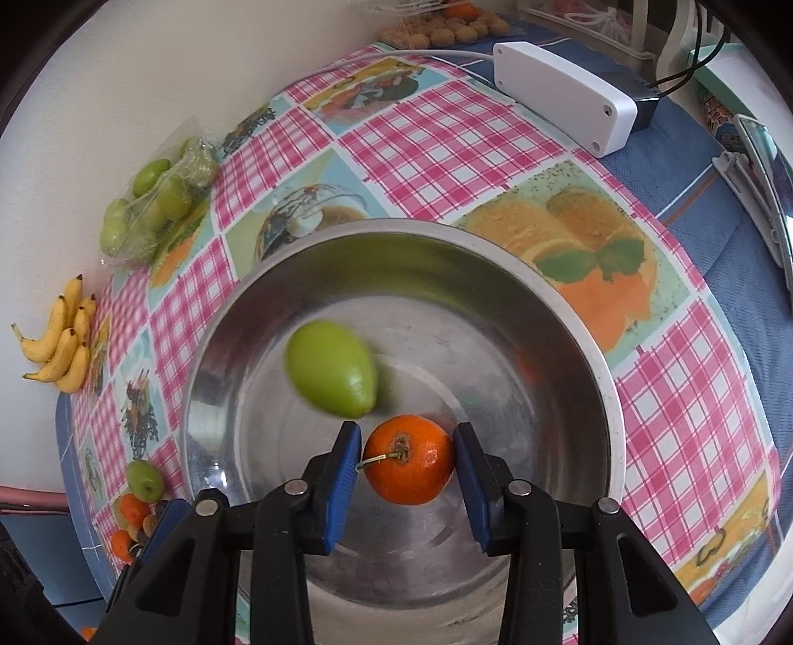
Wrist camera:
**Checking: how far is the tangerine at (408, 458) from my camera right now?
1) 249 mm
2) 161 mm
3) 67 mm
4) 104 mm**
4) 104 mm

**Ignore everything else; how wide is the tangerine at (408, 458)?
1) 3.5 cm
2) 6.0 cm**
1) 3.5 cm

